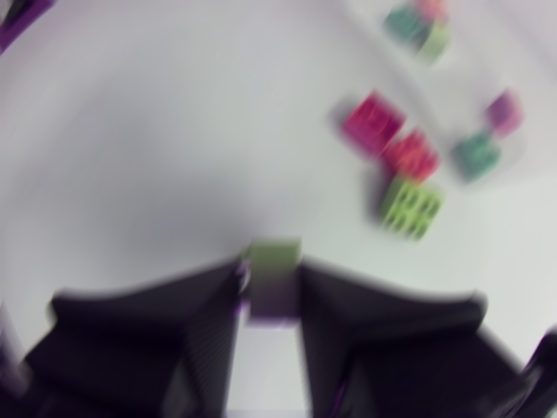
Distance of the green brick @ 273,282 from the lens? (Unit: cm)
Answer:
8.9 centimeters.
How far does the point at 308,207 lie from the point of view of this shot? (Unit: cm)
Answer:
16.8 centimeters.
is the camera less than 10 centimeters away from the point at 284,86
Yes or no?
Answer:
No.
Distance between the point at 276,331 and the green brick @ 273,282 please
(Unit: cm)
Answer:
7.9 centimeters.
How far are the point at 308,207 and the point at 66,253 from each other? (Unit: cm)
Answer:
18.4 centimeters.
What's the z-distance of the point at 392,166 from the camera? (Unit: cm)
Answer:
16.5 centimeters.
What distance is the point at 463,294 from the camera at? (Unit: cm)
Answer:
15.9 centimeters.
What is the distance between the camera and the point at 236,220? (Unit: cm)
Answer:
16.4 centimeters.
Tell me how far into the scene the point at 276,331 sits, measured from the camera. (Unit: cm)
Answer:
15.0 centimeters.
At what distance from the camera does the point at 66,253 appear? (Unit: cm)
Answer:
15.2 centimeters.
